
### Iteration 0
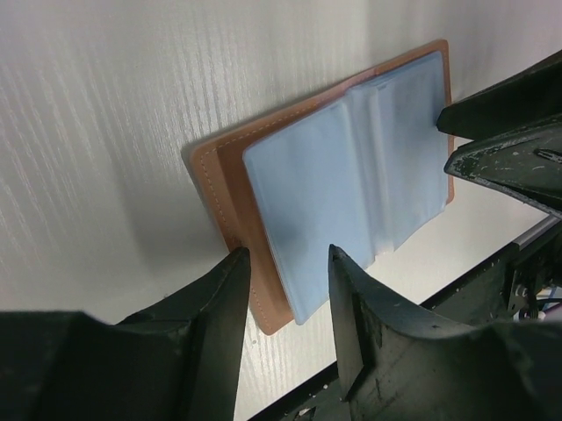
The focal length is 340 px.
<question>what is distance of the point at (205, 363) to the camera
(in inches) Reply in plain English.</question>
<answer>I'd say 2.8 inches.</answer>
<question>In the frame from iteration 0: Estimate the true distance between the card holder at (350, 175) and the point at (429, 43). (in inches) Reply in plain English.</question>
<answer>Approximately 3.4 inches.</answer>
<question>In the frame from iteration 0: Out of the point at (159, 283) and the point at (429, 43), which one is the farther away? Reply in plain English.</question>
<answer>It's the point at (429, 43).</answer>

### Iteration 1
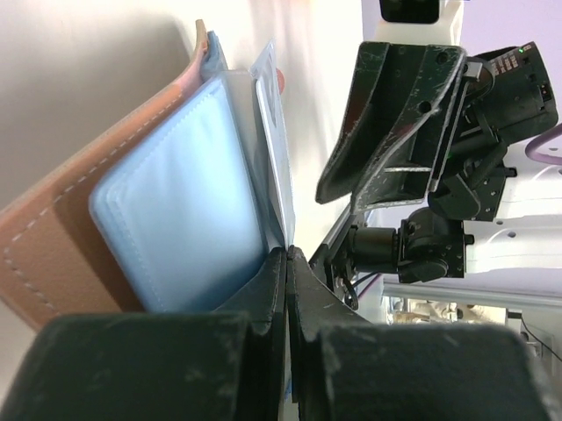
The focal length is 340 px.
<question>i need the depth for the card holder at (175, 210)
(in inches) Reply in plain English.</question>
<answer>It's about 3.4 inches away.</answer>
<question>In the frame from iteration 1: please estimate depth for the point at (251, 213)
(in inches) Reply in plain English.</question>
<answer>Somewhere near 4.7 inches.</answer>
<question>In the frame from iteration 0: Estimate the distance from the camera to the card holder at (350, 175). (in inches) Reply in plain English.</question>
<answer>6.5 inches or so.</answer>
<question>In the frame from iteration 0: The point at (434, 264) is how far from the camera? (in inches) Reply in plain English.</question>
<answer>Depth: 10.0 inches.</answer>
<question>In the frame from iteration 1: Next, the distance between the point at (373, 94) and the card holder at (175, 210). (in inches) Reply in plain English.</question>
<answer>I'd say 7.3 inches.</answer>
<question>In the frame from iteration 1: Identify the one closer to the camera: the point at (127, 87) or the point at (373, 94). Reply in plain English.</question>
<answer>That would be the point at (127, 87).</answer>
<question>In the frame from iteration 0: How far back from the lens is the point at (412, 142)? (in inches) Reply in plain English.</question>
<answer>7.3 inches from the camera.</answer>
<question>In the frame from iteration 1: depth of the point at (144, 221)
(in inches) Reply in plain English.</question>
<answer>About 3.0 inches.</answer>
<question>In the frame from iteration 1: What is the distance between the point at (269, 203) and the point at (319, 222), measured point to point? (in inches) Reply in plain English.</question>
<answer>Looks like 10.2 inches.</answer>
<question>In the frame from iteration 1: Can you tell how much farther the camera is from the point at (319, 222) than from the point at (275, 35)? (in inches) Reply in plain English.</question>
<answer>My estimate is 4.4 inches.</answer>
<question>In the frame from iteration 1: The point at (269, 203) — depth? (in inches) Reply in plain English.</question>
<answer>5.1 inches from the camera.</answer>
